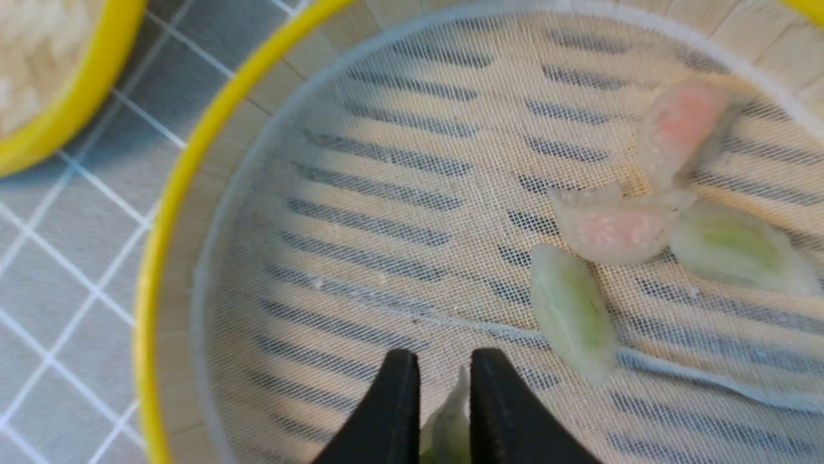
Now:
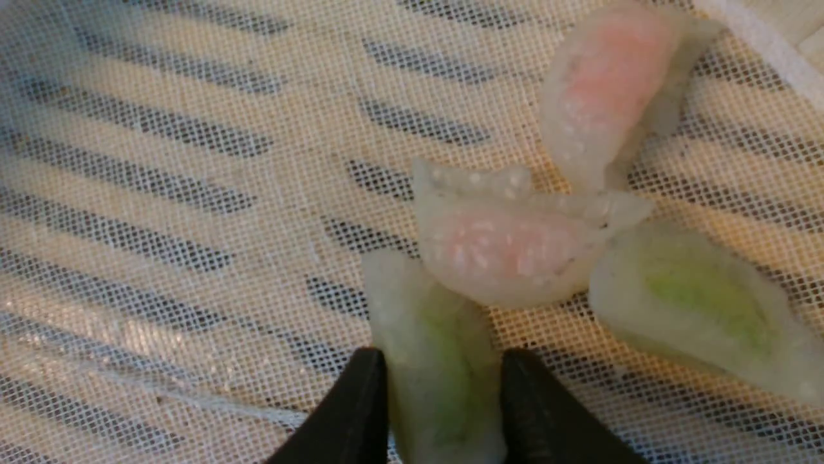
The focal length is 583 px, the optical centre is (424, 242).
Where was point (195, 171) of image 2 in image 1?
[427, 185]
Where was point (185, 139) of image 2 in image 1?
[420, 166]
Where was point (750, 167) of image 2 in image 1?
[768, 168]
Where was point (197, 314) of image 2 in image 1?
[434, 270]
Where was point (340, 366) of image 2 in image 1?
[522, 297]
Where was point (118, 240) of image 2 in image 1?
[384, 228]
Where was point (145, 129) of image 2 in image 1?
[394, 161]
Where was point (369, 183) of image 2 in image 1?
[535, 188]
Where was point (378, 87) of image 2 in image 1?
[535, 129]
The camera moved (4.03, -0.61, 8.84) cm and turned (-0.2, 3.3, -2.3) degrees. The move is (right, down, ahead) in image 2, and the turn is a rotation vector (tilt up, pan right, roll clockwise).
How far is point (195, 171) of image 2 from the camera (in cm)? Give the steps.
Same point in image 1: (427, 185)
Lens distortion: small
Without the rotation = (427, 185) rotated by (0.2, -3.3, 2.3) degrees = (396, 182)
Disparity in x = 396 - 195 = 201 px
Pixels from centre = 396 - 424 = -28 px
Depth = (focal length * move right - pixels from centre * move ahead) / disparity = (583 * 4.03 - (-28) * 8.84) / 201 = (2349.49 - (-247.52)) / 201 = 2597.01 / 201 = 12.9 cm
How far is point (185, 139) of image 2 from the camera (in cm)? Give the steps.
Same point in image 1: (420, 166)
Lens distortion: small
Without the rotation = (420, 166) rotated by (0.2, -3.3, 2.3) degrees = (389, 163)
Disparity in x = 389 - 185 = 204 px
Pixels from centre = 389 - 424 = -35 px
Depth = (focal length * move right - pixels from centre * move ahead) / disparity = (583 * 4.03 - (-35) * 8.84) / 204 = (2349.49 - (-309.4)) / 204 = 2658.89 / 204 = 13.0 cm
